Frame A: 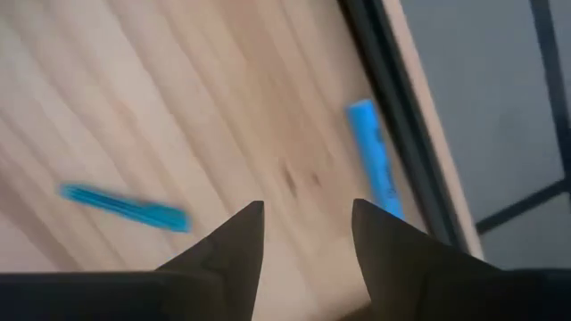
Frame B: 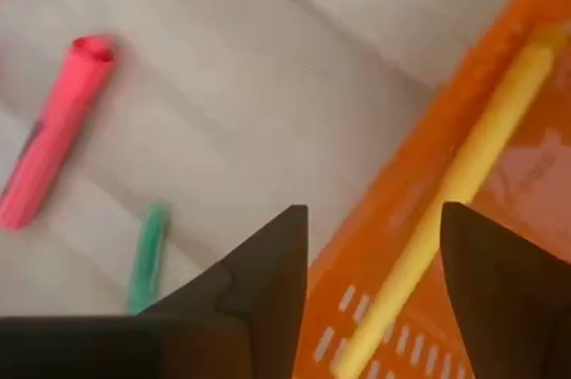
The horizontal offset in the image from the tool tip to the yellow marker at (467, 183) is 0.032 m right.
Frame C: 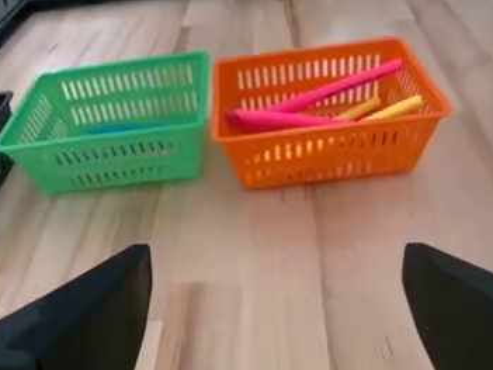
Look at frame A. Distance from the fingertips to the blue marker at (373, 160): 0.120 m.
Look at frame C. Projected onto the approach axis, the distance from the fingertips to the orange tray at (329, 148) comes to 0.197 m.
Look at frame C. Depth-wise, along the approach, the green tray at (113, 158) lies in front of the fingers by 0.220 m.
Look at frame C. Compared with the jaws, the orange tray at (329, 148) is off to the right.
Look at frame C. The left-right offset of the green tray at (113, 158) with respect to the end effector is 0.104 m left.
